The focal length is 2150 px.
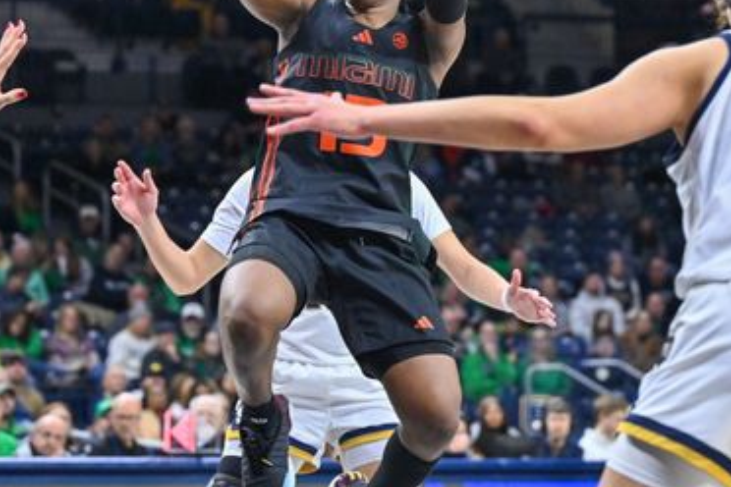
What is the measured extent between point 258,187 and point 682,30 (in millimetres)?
23653

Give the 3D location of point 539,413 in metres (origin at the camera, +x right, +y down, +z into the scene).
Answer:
(1.50, 1.47, 18.59)

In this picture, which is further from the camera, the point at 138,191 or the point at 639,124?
the point at 138,191

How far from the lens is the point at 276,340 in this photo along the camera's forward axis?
21.3 feet

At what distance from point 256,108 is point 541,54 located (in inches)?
968

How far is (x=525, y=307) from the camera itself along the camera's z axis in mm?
7223

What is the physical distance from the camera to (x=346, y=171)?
6784 mm

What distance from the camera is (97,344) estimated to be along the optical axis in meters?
18.1

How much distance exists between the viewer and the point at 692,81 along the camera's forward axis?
15.0 feet

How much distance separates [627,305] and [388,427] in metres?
14.5

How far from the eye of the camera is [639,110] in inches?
177

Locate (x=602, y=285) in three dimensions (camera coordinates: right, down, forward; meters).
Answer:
(2.39, 0.43, 21.77)

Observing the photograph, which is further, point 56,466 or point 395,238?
point 56,466

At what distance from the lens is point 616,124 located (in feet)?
14.6

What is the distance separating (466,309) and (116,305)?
3652 millimetres

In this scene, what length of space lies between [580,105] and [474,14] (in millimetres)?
23932

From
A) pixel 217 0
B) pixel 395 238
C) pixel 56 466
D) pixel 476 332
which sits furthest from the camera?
pixel 217 0

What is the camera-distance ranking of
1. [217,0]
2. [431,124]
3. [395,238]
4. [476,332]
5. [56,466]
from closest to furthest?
[431,124] → [395,238] → [56,466] → [476,332] → [217,0]

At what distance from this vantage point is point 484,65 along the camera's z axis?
27.1 metres

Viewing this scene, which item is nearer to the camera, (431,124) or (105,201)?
(431,124)

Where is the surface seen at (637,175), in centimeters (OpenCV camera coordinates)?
(328, -82, 2599)

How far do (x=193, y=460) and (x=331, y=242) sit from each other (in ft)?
24.4

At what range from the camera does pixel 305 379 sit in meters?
7.84
